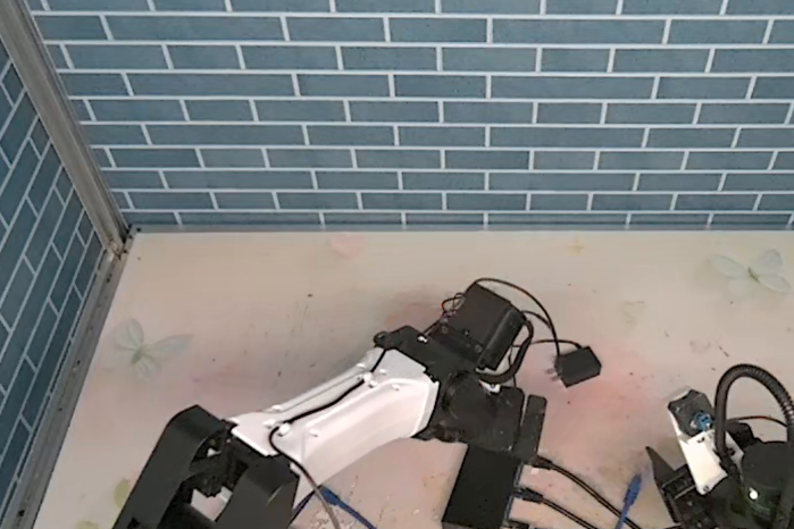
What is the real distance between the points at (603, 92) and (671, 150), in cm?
14.6
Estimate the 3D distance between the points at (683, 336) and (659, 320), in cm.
3.9
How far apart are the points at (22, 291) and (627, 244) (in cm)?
82.4
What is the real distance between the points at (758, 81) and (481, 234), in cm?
45.1
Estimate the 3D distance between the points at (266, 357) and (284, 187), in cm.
27.1
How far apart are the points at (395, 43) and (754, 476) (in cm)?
68.0
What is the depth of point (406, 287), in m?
1.175
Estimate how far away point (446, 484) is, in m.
0.968
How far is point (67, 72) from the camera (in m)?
1.072
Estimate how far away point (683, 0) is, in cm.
99.3
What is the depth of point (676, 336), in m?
1.121
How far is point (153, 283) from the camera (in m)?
1.190
